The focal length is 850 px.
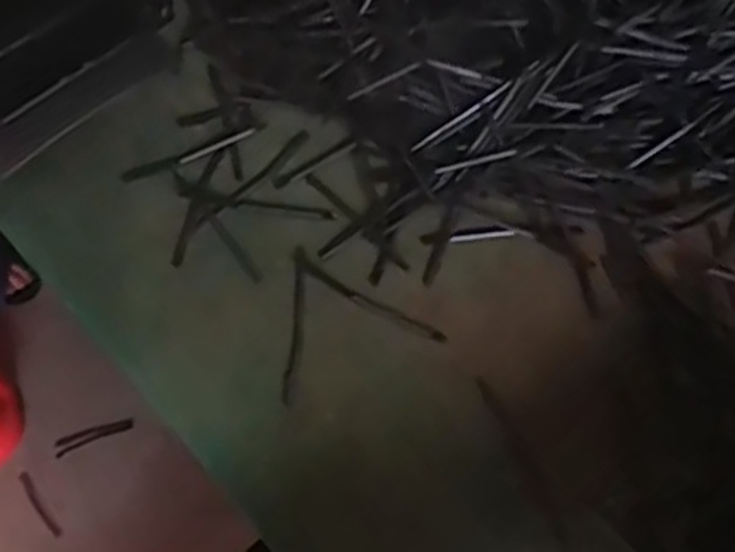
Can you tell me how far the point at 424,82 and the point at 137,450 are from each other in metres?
0.69

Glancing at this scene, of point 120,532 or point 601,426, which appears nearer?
point 601,426

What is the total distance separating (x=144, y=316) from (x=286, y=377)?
9.2 cm

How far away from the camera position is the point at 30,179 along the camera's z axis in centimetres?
52.4

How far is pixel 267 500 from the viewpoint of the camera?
0.43 meters

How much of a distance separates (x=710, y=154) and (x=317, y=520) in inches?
12.54

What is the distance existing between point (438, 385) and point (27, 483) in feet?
2.52

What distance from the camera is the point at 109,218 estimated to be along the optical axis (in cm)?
52.1

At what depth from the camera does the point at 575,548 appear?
1.364 feet

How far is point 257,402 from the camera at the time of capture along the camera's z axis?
459mm

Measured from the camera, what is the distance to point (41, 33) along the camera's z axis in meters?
0.48

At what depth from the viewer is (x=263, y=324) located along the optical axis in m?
0.48

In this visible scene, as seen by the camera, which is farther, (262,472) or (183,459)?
(183,459)

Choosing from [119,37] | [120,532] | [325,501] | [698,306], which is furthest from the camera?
[120,532]

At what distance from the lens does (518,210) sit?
51.3 cm

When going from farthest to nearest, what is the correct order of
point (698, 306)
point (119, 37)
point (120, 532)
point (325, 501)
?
point (120, 532) → point (119, 37) → point (698, 306) → point (325, 501)

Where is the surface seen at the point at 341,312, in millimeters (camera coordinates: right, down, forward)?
(-15, 21, 485)

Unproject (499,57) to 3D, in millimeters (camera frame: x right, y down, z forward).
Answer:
(84, -139, 540)

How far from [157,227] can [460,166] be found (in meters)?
0.19

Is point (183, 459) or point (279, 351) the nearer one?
point (279, 351)

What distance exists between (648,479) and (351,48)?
317mm

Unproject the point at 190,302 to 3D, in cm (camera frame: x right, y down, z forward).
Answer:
(-10.3, 1.5, 49.2)

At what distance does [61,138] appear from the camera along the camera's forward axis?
20.75 inches
